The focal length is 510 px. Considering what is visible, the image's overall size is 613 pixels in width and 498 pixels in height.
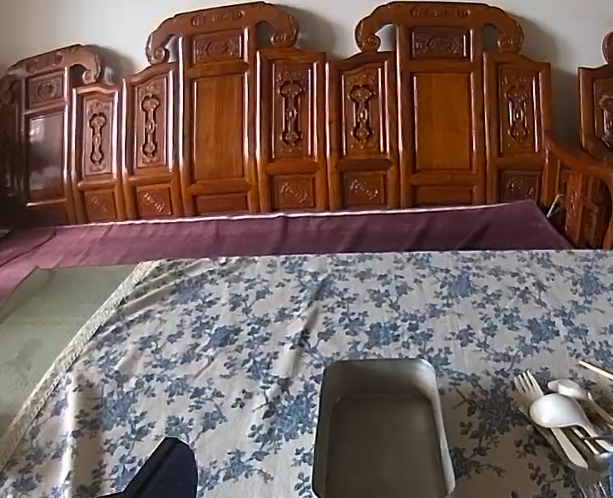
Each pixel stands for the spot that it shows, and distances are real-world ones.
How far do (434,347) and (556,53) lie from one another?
128.3 cm

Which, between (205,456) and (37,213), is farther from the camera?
(37,213)

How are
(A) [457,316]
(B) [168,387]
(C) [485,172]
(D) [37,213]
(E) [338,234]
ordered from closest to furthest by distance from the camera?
(B) [168,387]
(A) [457,316]
(E) [338,234]
(C) [485,172]
(D) [37,213]

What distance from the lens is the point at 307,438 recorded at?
20.67 inches

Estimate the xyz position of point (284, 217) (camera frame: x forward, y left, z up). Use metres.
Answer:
(1.537, 0.068, 0.095)

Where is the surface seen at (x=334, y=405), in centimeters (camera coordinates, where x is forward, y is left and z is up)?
(56.9, -3.0, -17.9)

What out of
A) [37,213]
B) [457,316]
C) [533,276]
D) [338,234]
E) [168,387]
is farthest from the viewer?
[37,213]

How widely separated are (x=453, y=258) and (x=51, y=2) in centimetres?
175.0

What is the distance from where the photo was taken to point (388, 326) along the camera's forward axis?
719 millimetres

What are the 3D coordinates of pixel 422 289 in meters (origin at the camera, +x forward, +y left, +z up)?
(0.813, -0.187, -0.066)

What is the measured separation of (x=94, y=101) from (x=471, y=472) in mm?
1727

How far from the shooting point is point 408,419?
1.761 ft

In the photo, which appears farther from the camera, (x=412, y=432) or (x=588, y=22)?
(x=588, y=22)

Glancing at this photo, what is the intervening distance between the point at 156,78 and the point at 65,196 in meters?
0.543

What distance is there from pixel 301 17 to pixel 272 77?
226 millimetres

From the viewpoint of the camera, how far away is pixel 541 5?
1408mm

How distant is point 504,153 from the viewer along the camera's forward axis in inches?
58.71

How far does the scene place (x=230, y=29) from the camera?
1.555 m

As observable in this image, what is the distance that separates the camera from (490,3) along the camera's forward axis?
144.1cm

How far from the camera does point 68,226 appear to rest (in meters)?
1.713

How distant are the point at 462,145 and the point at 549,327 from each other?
957mm

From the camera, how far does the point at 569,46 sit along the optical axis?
1.435 m

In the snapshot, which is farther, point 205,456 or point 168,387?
point 168,387
